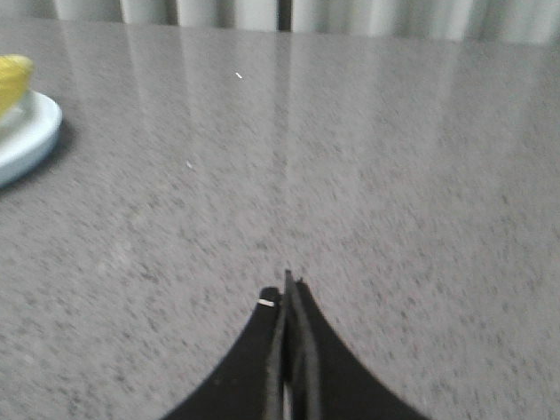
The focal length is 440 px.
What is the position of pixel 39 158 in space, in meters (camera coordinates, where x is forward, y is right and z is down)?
(0.319, -0.175, -0.037)

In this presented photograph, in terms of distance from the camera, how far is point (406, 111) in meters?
0.415

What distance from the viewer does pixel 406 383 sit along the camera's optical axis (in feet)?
0.613

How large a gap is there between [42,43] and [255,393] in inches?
25.13

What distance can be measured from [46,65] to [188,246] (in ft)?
1.236

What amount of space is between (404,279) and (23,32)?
0.637m

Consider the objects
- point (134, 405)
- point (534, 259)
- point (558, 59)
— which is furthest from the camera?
point (558, 59)

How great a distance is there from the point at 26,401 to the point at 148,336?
52 mm

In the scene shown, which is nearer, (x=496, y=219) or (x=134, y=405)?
(x=134, y=405)

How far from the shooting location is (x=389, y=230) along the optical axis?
0.268 m

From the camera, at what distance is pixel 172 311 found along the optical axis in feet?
0.706

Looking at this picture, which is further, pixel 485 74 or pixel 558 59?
pixel 558 59

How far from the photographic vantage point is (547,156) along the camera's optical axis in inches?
13.64

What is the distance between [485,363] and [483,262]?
0.068 m

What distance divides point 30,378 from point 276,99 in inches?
12.66

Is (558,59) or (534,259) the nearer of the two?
(534,259)

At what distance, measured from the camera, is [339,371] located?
0.245ft

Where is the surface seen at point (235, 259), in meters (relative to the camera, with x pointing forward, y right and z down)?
(0.245, -0.025, 0.028)

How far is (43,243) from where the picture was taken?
0.828 feet

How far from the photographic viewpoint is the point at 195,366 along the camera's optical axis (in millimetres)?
191

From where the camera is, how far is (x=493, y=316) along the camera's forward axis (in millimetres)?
216

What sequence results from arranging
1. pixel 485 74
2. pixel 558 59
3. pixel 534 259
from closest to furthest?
1. pixel 534 259
2. pixel 485 74
3. pixel 558 59

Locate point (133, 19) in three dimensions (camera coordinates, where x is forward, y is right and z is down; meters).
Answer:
(0.669, -0.225, -0.293)
